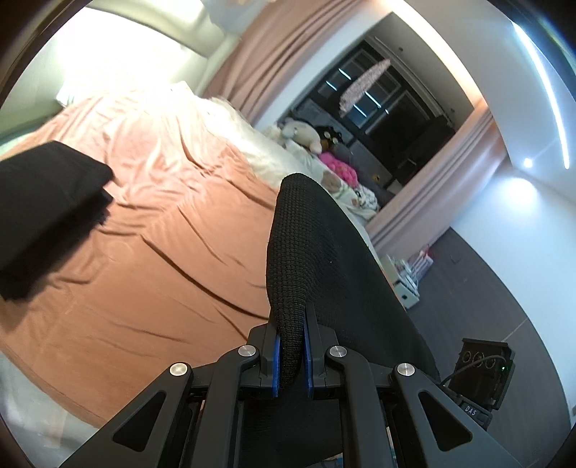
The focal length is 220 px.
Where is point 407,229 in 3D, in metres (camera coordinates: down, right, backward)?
(-0.173, 1.074, -1.798)

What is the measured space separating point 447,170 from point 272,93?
155.4 centimetres

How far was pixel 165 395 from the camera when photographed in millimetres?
53

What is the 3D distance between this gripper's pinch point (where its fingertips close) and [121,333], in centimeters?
26.4

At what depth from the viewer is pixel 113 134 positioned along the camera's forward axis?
370mm

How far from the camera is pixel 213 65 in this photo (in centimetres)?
109.0

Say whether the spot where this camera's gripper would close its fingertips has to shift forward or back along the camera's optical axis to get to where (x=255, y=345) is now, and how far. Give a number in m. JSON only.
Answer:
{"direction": "back", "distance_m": 0.047}

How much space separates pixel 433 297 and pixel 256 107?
2.139 m

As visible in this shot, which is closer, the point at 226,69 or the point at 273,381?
the point at 273,381

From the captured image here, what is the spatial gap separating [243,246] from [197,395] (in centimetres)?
52.5

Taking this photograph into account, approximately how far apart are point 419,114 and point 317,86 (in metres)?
1.281

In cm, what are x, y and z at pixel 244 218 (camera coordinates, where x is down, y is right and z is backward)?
(-9.5, -13.5, -67.3)

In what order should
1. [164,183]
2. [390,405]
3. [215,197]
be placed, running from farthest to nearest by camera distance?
[215,197] → [164,183] → [390,405]

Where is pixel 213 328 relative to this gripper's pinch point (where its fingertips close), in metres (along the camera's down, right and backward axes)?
(0.099, -0.127, -0.215)

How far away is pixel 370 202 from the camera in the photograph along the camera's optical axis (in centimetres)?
183.8

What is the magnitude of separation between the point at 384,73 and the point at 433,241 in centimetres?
198.7

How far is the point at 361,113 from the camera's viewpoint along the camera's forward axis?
209.2cm

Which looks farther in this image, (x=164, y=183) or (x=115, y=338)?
(x=164, y=183)

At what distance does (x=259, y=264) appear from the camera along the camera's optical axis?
0.563 m

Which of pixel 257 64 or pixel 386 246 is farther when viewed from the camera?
pixel 386 246

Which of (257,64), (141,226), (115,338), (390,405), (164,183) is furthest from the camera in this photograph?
(257,64)

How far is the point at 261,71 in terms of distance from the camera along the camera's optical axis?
1175mm

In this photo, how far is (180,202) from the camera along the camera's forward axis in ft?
1.729

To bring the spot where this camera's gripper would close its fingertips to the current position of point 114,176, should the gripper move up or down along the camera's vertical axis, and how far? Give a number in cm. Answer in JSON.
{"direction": "up", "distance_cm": 20.3}

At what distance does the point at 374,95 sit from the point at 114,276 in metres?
2.777

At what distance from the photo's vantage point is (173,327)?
0.968 feet

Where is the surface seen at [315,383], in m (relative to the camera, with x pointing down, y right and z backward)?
(0.046, 0.009, -0.066)
